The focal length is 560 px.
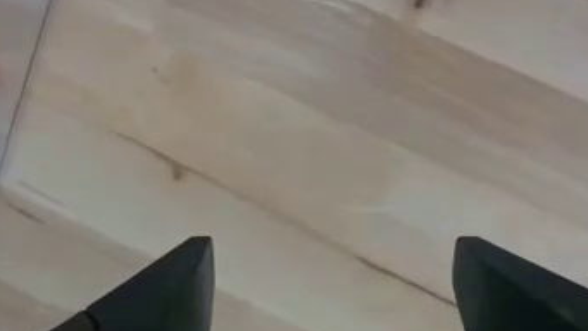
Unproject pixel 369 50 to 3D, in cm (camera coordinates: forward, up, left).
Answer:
(21.7, 4.5, -3.0)

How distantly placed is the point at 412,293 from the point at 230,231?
3.24 inches

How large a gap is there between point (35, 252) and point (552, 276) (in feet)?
0.778

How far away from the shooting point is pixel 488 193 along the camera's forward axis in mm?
222

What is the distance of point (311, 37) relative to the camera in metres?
0.220

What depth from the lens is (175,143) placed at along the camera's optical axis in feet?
0.779

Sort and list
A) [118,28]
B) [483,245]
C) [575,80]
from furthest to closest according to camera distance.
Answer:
[118,28] > [575,80] > [483,245]

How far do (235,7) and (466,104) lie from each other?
0.098 metres

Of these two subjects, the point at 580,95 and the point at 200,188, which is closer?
the point at 580,95

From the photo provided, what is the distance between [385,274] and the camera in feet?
0.773

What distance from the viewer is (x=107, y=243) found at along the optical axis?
0.828 ft

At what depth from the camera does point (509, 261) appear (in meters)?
0.093

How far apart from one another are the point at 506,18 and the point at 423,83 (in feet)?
0.126

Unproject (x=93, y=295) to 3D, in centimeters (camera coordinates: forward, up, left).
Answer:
(25.9, -6.1, 9.3)

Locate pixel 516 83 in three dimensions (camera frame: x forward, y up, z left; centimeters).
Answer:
(21.2, 3.1, -8.5)

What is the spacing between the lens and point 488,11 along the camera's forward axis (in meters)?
0.208

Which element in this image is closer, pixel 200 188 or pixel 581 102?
pixel 581 102

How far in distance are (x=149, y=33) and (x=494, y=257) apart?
0.178 meters

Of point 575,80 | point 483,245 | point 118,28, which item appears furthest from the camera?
point 118,28

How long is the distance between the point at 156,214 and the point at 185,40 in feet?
0.251

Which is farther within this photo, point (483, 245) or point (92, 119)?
point (92, 119)

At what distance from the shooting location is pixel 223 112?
0.231 m

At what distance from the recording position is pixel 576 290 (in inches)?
3.18
